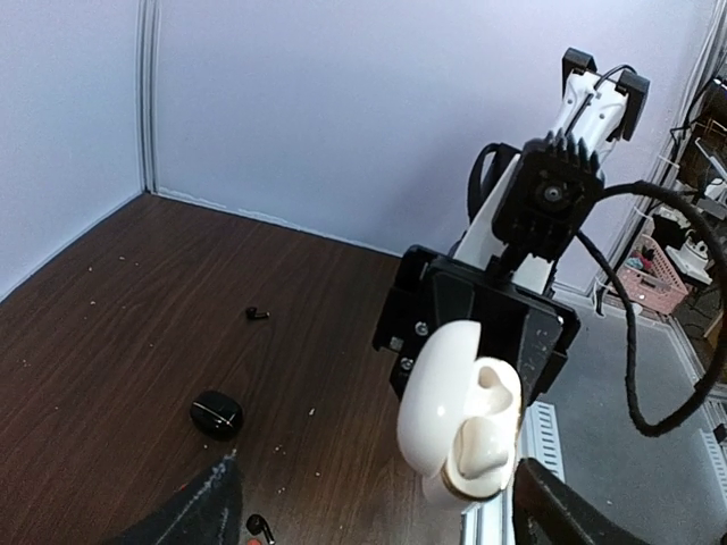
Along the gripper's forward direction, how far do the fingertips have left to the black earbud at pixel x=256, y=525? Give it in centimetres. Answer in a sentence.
Counting only the direction the gripper points, the black earbud at pixel x=256, y=525 is ahead of the jaw tips by 10.9 centimetres.
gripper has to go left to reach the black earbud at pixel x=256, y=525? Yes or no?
yes
